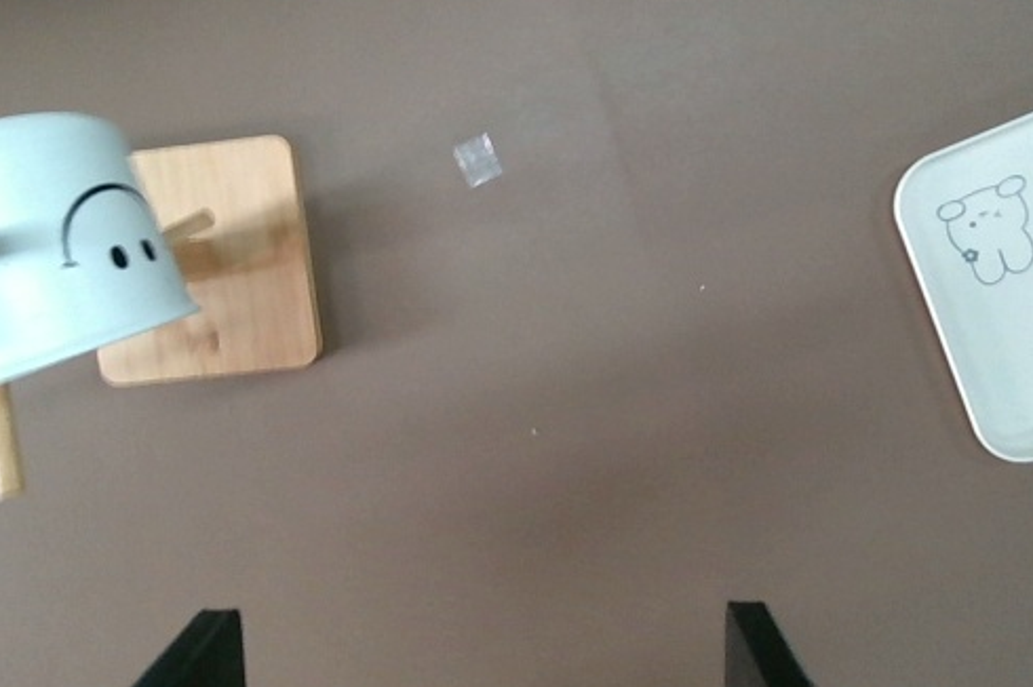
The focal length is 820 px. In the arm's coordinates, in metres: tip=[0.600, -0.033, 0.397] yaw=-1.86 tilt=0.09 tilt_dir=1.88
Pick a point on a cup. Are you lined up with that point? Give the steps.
Cup: pixel (45, 264)
Where the gripper would land: (571, 324)
Offset right in the picture: about -0.172 m
Offset up in the picture: about 0.066 m
Picture right, in the arm's axes = (cos(yaw), sin(yaw)) = (cos(-1.86), sin(-1.86)) = (-0.285, -0.958)
Picture up, in the arm's axes = (-sin(yaw), cos(yaw)) = (0.958, -0.285)
Move = offset right * picture right + offset up * picture up = -0.172 * (-0.285, -0.958) + 0.066 * (0.958, -0.285) = (0.112, 0.146) m
Target = tip + move = (0.600, -0.033) + (0.112, 0.146) = (0.712, 0.113) m
Length of the move = sqrt(0.112^2 + 0.146^2) = 0.184 m
Lined up (within 0.02 m)? 0.184 >= 0.02, so no
